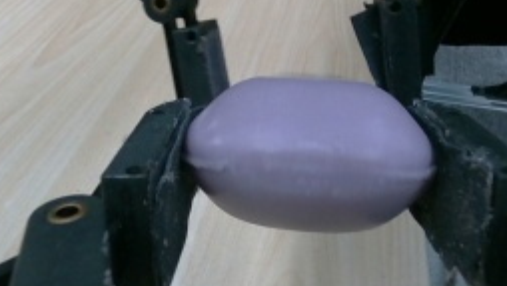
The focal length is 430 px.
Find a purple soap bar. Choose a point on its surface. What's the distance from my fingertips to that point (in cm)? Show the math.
Where the fingertips would meet: at (302, 129), depth ≈ 11.4 cm
Purple soap bar: at (308, 153), depth ≈ 7.6 cm
Ahead = object depth − fingertip depth = 7.6 − 11.4 = -3.8 cm
Right of the fingertips ≈ -0.2 cm
Down from the fingertips ≈ 0.2 cm
Distance = √(ahead² + right² + down²) = √((-3.8)² + (-0.2)² + 0.2²) = 3.8 cm
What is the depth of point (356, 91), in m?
0.09
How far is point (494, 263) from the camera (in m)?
0.07
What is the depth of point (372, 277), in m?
0.20
